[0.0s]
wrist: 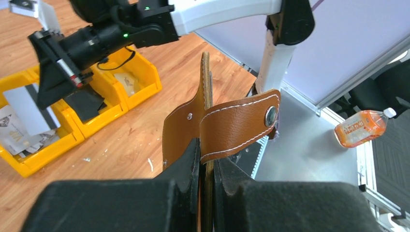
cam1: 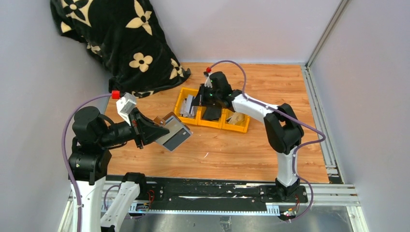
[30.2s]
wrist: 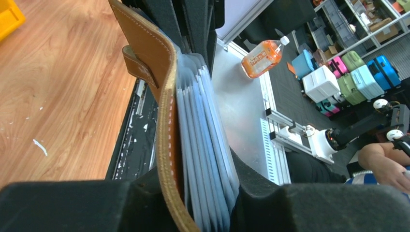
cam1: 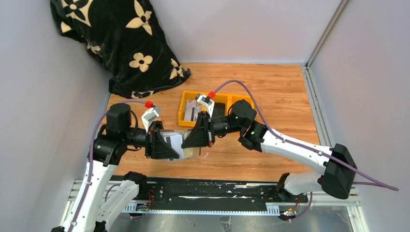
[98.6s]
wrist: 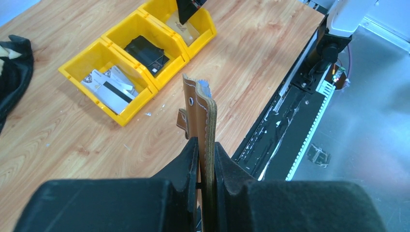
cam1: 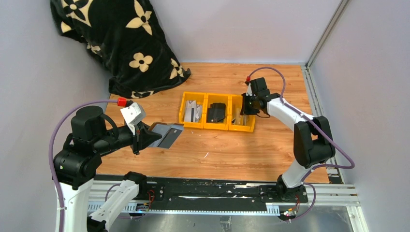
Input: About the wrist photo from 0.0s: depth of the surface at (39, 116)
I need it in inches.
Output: 14.6 in
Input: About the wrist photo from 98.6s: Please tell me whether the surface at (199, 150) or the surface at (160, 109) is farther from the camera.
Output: the surface at (160, 109)
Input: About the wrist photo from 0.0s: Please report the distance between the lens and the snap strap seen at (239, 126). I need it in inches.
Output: 3.9 in
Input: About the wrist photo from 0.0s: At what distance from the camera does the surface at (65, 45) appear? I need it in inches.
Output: 13.1 in
